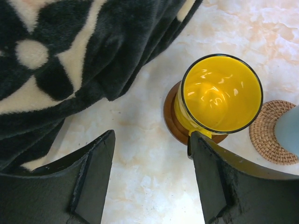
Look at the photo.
Looking at the image, does the woven coaster at pixel (270, 132) sit to the right of the end effector?
1. No
2. Yes
2. Yes
I need to center on the yellow-orange cup at pixel (222, 93). Shift left or right?
1. left
2. right
2. right
Please report the distance between the fingertips and the dark wooden coaster at pixel (171, 113).
1. 263 millimeters
2. 128 millimeters
2. 128 millimeters
Report the distance the yellow-orange cup at pixel (222, 93) lies ahead of the fingertips along the gripper's heading.
1. 114 millimeters
2. 79 millimeters
3. 164 millimeters
1. 114 millimeters
